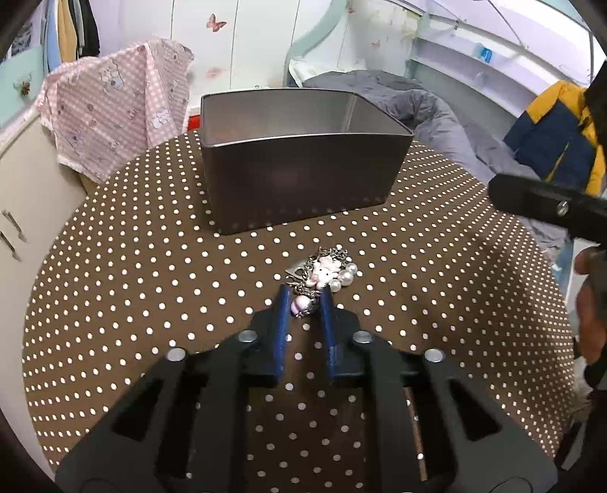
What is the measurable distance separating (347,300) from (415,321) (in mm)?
47

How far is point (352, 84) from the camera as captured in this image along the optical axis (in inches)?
45.88

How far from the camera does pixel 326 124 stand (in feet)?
0.70

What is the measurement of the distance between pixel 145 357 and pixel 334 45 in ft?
6.14

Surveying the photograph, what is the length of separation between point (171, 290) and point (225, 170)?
7.6cm

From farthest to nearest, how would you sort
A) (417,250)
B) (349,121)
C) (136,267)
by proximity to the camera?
(349,121), (417,250), (136,267)

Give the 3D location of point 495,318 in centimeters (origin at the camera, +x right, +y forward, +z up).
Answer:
(15.0, 13.0, -6.6)

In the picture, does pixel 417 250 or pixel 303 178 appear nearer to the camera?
pixel 303 178

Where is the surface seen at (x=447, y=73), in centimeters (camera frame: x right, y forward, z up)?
(111.1, 124.8, 125.6)

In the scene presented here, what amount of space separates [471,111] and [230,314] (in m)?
1.94

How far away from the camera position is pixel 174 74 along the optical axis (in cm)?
79.9

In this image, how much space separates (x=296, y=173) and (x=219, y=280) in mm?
77

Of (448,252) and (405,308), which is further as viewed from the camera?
(448,252)

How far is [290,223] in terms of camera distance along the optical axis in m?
0.17

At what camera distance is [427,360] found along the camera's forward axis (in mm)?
62

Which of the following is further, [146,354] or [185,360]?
[146,354]

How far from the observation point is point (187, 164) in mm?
196

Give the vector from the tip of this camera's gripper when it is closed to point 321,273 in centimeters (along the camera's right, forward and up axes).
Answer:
(1.0, 0.6, 1.2)

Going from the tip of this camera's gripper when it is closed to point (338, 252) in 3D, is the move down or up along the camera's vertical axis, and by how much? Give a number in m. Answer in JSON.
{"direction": "up", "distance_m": 0.023}

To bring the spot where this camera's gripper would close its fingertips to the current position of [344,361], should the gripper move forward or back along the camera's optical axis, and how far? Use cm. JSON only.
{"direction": "back", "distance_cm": 6.2}

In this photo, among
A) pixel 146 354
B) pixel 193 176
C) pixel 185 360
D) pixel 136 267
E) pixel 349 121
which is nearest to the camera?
pixel 185 360

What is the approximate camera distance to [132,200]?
0.522ft

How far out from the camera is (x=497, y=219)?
8.56 inches

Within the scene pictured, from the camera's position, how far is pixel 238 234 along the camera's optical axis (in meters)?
0.15

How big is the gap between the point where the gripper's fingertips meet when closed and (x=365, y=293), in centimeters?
3.8

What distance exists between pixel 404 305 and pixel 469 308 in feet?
0.19

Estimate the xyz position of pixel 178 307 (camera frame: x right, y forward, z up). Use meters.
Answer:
(-0.071, 0.113, -0.041)
